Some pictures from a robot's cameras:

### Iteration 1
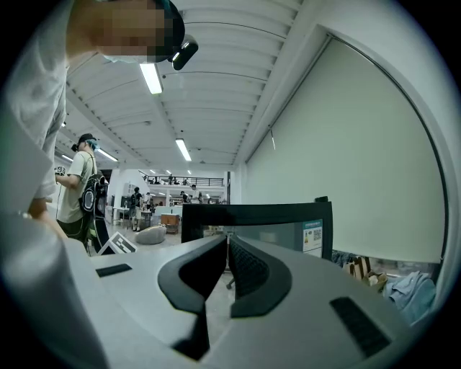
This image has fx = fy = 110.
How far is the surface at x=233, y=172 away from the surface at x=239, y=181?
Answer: 3.0 feet.
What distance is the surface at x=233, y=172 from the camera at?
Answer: 13.7 feet.

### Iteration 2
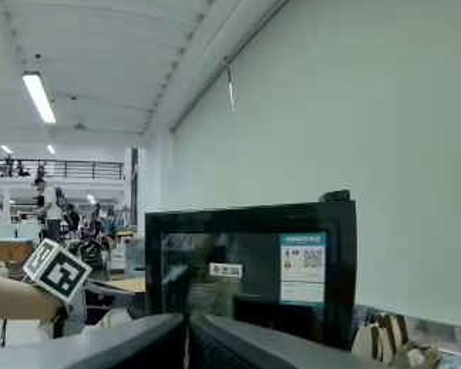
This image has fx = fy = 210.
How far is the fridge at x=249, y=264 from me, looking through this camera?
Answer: 1.1 feet.
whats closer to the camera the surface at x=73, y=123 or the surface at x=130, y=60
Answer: The surface at x=130, y=60.
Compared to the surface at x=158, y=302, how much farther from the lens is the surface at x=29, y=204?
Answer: 10.7 feet.
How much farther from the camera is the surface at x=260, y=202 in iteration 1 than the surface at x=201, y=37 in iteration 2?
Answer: 1.4 feet.
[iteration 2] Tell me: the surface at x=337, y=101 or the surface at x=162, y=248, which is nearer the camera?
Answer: The surface at x=162, y=248.
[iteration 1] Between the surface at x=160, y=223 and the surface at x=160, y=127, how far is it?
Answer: 11.0 feet.
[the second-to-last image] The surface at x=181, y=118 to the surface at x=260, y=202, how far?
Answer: 8.2 feet.
